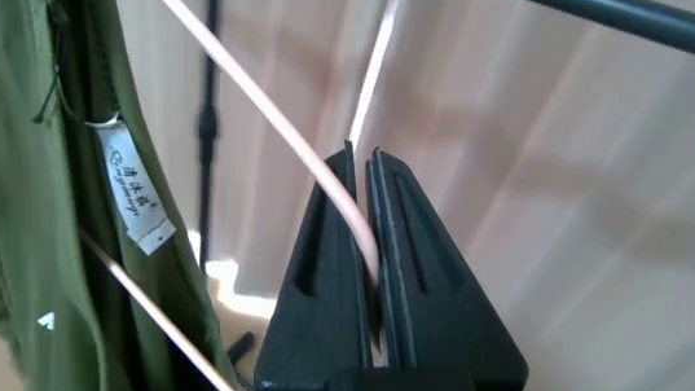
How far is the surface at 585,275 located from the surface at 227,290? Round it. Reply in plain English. The 3D distance between the surface at 585,275 and the surface at 227,290 comes to 93 cm.
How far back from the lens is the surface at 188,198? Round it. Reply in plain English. In this image, the depth of the surface at 188,198 is roughly 110 cm.
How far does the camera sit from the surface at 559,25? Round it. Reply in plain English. The distance from the camera to the surface at 559,25 comes out to 52 cm.
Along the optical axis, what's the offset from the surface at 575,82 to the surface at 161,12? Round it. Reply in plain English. Seen from the camera, the surface at 161,12 lies further off than the surface at 575,82 by about 29 cm.
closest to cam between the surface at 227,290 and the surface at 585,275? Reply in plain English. When the surface at 227,290 and the surface at 585,275 are compared by distance to the camera, the closer is the surface at 585,275.
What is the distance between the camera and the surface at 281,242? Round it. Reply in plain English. The distance from the camera to the surface at 281,242 comes out to 102 cm.
